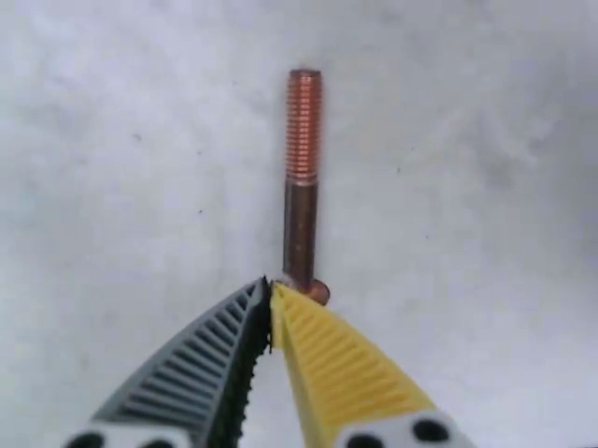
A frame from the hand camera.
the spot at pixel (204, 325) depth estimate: 0.104 metres
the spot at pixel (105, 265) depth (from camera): 0.139 metres
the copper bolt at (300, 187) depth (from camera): 0.121 metres
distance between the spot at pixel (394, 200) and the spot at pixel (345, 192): 0.016 metres
